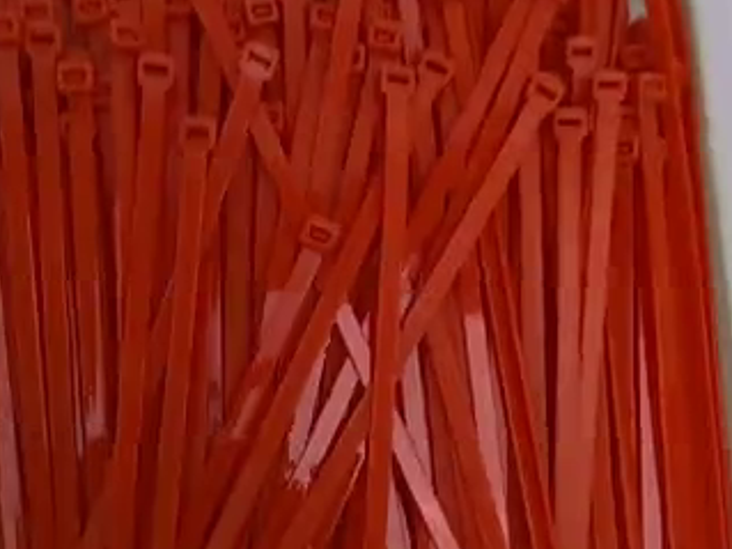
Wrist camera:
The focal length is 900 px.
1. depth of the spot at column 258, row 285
Roughly 23.6 cm.
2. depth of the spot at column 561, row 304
Roughly 24.6 cm.
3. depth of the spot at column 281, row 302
Roughly 23.3 cm.
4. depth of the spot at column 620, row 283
Roughly 25.9 cm.
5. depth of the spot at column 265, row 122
Roughly 24.0 cm.
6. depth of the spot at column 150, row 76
Roughly 23.9 cm.
